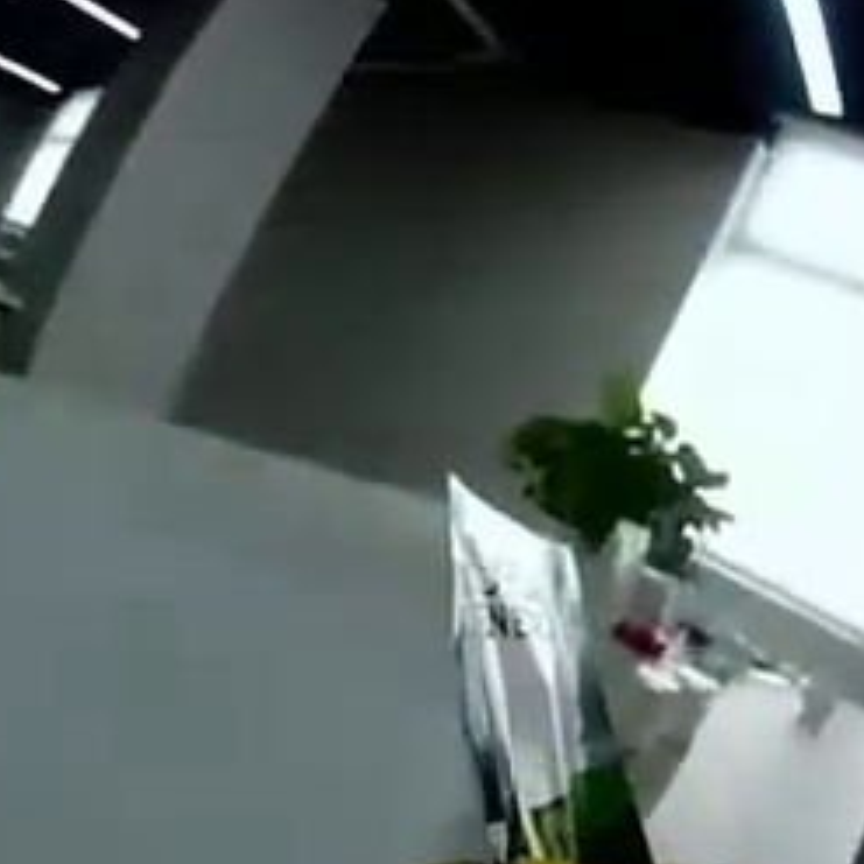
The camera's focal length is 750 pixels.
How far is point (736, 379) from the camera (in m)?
2.502
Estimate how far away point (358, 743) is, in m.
0.422
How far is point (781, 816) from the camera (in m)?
0.617
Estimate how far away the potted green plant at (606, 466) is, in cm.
114.5
